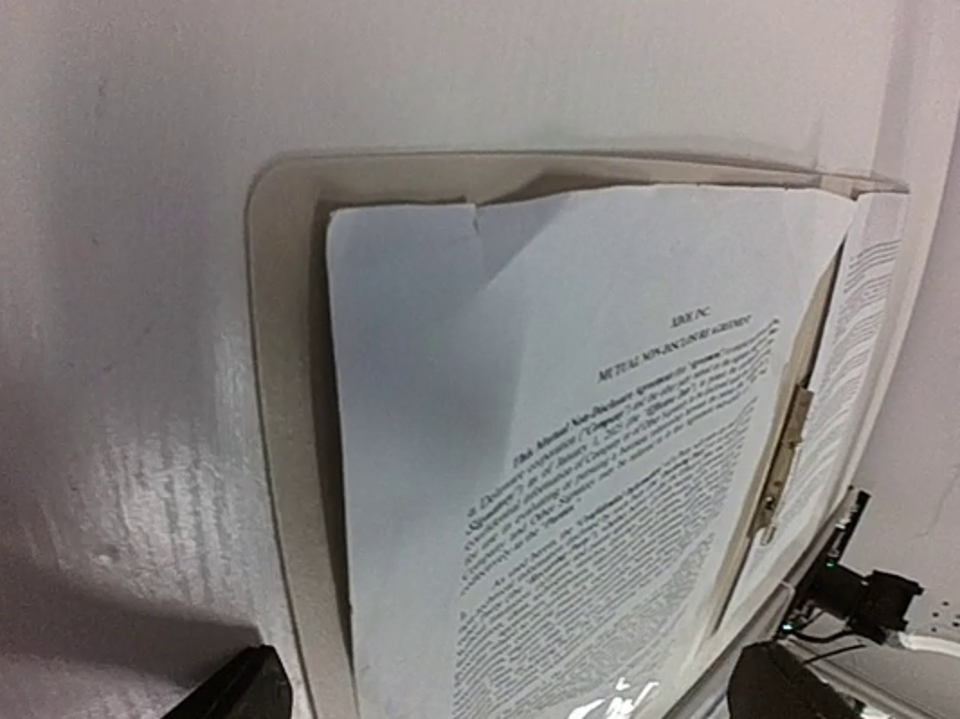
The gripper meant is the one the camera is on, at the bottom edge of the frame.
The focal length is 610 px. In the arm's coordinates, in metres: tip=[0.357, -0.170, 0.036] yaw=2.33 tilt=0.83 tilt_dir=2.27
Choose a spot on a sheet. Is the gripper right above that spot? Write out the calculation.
Sheet: at (562, 363)
Spot straight below the gripper: (364, 574)
Error right in the picture ≈ 0.059 m
Error up in the picture ≈ 0.026 m
Picture right, in the arm's axes = (cos(yaw), sin(yaw)) = (cos(2.33), sin(2.33)) = (-0.688, 0.725)
Picture up, in the arm's axes = (-sin(yaw), cos(yaw)) = (-0.725, -0.688)
Move = error right * picture right + error up * picture up = 0.059 * (-0.688, 0.725) + 0.026 * (-0.725, -0.688) = (-0.059, 0.025) m
Target = tip + move = (0.357, -0.170) + (-0.059, 0.025) = (0.298, -0.145) m
Distance to move = sqrt((-0.059)^2 + 0.025^2) = 0.064 m
Lined up (within 0.02 m)? 0.064 >= 0.02, so no
